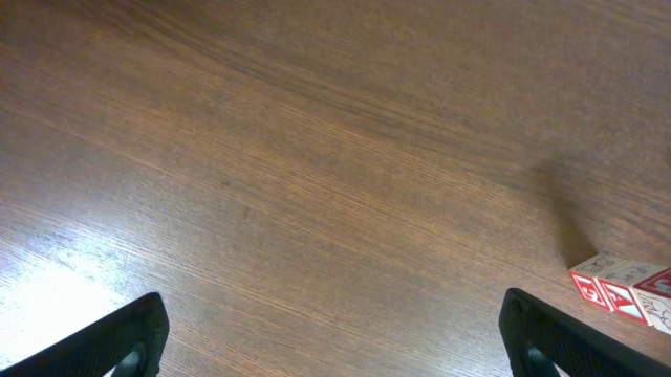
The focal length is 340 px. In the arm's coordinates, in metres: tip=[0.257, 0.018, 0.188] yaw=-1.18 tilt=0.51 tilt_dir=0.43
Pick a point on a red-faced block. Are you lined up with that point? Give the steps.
Red-faced block: at (600, 265)
Where the gripper would land: (340, 240)
Offset right in the picture ≈ 0.211 m
Offset up in the picture ≈ -0.016 m
Picture right, in the arm's axes = (cos(yaw), sin(yaw)) = (cos(-1.18), sin(-1.18)) = (0.381, -0.925)
Picture up, in the arm's axes = (-sin(yaw), cos(yaw)) = (0.925, 0.381)
Move = offset right × picture right + offset up × picture up = 0.211 × (0.381, -0.925) + (-0.016) × (0.925, 0.381) = (0.066, -0.201) m
Goal = tip + move = (0.257, 0.018) + (0.066, -0.201) = (0.323, -0.183) m
Distance to move = √(0.066² + (-0.201)²) = 0.212 m
Lined up (within 0.02 m)? 0.212 ≥ 0.02, so no
